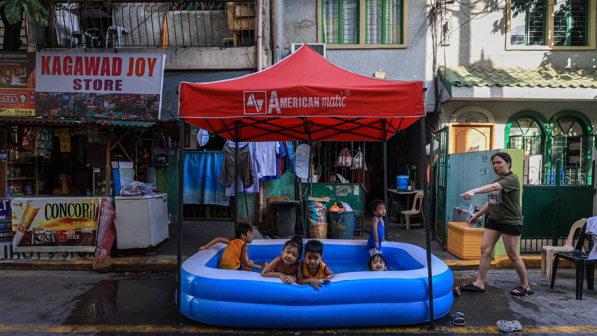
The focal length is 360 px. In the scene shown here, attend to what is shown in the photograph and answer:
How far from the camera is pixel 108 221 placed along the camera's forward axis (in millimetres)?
7023

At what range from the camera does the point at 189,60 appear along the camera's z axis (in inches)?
357

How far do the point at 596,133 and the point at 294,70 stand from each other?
32.8ft

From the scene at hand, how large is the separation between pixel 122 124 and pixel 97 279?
2.81m

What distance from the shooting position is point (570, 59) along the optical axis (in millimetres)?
10172

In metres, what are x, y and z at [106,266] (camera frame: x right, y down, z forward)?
(-3.46, 1.77, 6.44)

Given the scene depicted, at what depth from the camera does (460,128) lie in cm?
998

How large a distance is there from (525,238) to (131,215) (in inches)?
310

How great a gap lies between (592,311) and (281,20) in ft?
30.6

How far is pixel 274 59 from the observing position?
31.1 feet

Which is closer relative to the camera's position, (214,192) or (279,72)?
(279,72)

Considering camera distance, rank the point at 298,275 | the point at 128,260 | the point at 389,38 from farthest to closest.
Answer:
the point at 389,38 → the point at 128,260 → the point at 298,275

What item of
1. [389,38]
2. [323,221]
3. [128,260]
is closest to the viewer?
[128,260]

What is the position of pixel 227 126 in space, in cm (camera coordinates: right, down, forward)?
(-119, -69, 596)

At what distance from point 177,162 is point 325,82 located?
20.1 feet

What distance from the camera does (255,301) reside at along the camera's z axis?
4004mm

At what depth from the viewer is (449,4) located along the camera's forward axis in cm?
991

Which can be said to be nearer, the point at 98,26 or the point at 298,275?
the point at 298,275

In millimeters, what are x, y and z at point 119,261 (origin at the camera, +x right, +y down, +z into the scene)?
(-3362, 1764, 6730)

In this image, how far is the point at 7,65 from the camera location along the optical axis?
7758 mm

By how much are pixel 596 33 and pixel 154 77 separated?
1201 centimetres

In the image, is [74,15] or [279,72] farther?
[74,15]

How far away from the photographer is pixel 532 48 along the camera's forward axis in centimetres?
1009
